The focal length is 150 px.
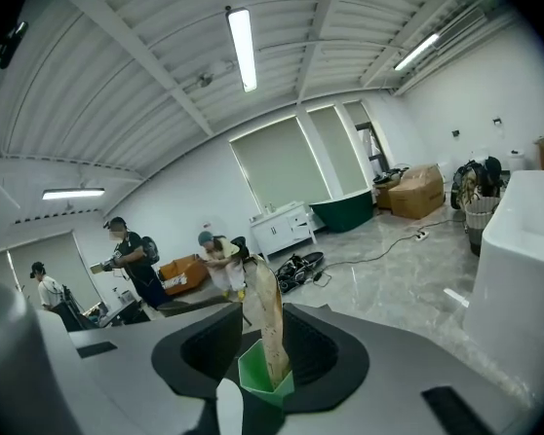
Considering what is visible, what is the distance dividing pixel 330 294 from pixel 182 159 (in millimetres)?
3530

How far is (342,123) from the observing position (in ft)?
9.747

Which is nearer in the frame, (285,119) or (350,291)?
(350,291)

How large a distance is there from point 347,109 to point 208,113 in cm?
310.1

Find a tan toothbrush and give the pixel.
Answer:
(267, 315)

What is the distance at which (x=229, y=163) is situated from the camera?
2.883 meters

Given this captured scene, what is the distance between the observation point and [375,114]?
9.388 feet

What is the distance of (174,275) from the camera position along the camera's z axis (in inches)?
106.16

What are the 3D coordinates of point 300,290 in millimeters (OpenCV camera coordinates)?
(323, 796, 1490)

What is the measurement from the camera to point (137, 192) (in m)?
2.727

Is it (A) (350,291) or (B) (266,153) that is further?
(B) (266,153)

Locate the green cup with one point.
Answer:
(264,378)

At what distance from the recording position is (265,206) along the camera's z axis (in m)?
2.899

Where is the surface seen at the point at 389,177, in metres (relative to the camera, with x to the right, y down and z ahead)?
(2.239, -0.795, 2.403)

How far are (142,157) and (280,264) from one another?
10.808ft

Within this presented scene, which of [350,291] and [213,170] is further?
[213,170]

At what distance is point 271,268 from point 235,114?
2.959 m

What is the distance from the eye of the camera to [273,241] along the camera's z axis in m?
2.533

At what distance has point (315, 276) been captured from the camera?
5.203 ft
